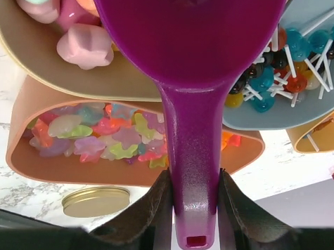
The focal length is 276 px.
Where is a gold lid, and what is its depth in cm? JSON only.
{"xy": [97, 201], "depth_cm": 34.5}
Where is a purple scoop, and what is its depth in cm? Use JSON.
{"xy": [188, 24], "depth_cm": 8.5}
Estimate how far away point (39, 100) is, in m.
0.130
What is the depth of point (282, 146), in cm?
36.7
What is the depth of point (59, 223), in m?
0.419
